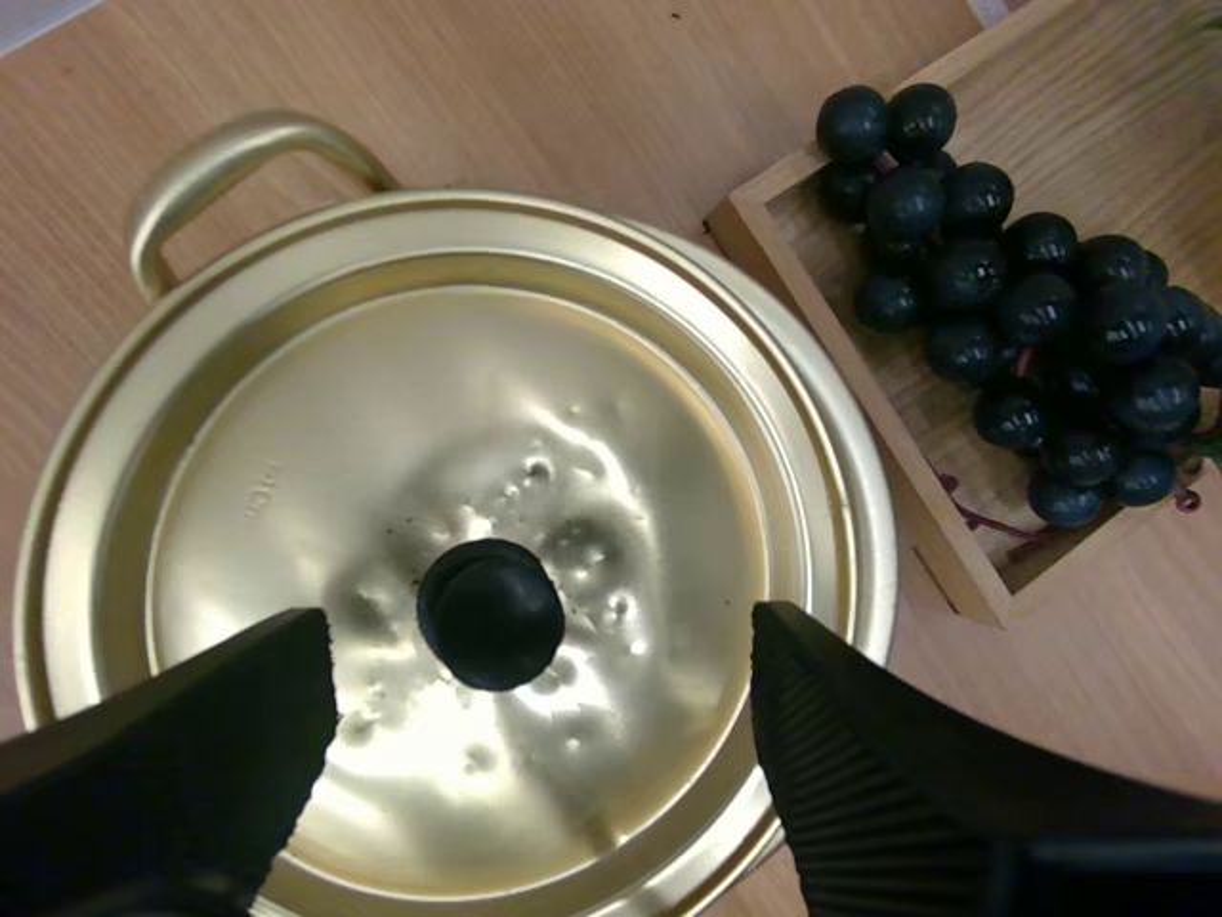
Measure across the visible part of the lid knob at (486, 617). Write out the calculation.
Real size ≈ 2.5 cm
Edge pixels: (433, 650), (550, 579)
Size in pixels = sqrt((550 - 433)^2 + (650 - 579)^2) = 137 px
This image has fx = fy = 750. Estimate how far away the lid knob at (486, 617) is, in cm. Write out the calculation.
Distance = focal length * real size / size in pixels = 750 * 2.5 / 137 = 13.7 cm
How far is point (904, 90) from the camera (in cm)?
21.4
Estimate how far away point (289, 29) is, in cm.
22.5
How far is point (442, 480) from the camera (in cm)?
15.8
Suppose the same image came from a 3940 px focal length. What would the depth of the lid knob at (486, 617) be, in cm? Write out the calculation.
Distance = focal length * real size / size in pixels = 3940 * 2.5 / 137 = 71.9 cm
